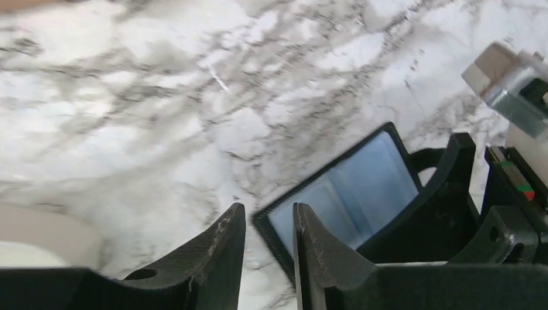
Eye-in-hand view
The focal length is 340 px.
Query: Which object, the white tray located at (18, 236) or the surface at (354, 14), has more distance to the camera? Use a full sentence.
Result: When the white tray located at (18, 236) and the surface at (354, 14) are compared by camera distance, the farther is the surface at (354, 14).
Query: Report the depth value at the surface at (200, 172). Use a full sentence.
Result: The distance between the lens and the surface at (200, 172) is 256 millimetres.
Query: Does the surface at (201, 11) lie farther from the camera than the surface at (500, 242)?
Result: Yes
Query: Measure the white tray located at (18, 236) to the surface at (167, 213), straight line. Use a full sentence.
Result: The segment joining the white tray located at (18, 236) and the surface at (167, 213) has a length of 92 millimetres.
Query: From this vantage point, how far off is the surface at (167, 213)? Use a full sentence.
Result: The distance from the camera to the surface at (167, 213) is 249 millimetres.
Query: Is the surface at (186, 138) nearer than 100 millimetres to the camera or not?
Result: No
Query: Need depth of the surface at (151, 9) from the camera. Use a full sentence.
Result: From where the picture was taken, the surface at (151, 9) is about 242 millimetres away.
